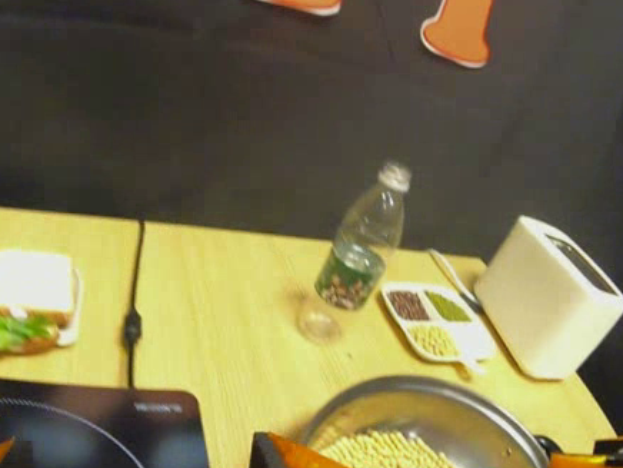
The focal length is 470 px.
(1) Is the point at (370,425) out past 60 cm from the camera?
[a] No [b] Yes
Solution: [a] No
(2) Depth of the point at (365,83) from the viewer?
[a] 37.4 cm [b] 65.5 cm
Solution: [b] 65.5 cm
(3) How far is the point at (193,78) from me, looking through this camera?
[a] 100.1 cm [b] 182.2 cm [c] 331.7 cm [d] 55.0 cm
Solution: [d] 55.0 cm
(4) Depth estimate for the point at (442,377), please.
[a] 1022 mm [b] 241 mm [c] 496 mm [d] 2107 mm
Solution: [c] 496 mm
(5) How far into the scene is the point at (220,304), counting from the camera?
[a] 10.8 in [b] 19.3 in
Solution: [b] 19.3 in
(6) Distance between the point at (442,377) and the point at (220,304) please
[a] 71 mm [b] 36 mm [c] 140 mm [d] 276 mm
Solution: [d] 276 mm
